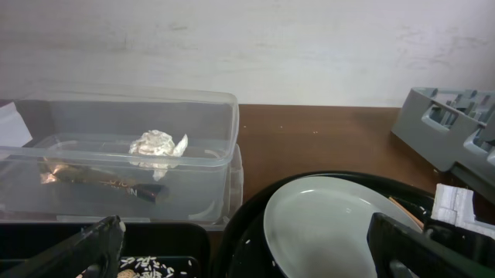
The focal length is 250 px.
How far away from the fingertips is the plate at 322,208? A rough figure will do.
0.27m.
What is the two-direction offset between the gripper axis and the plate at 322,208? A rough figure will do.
Right by 0.10m, down by 0.16m.
